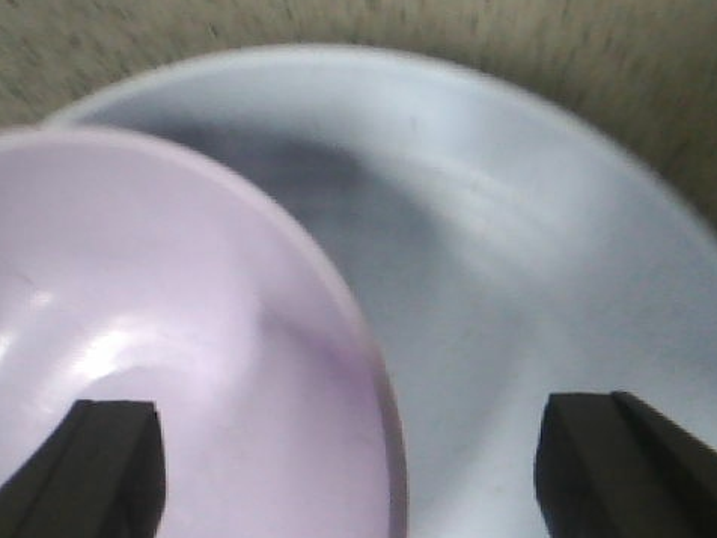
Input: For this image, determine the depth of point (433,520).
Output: 18.9 centimeters.
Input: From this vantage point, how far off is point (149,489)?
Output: Looks like 10.3 centimeters.
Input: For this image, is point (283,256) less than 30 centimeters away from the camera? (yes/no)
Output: Yes
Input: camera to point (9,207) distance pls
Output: 17.1 centimeters, roughly.
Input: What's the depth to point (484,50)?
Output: About 22.0 centimeters from the camera.
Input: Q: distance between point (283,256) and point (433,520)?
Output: 8.0 centimeters
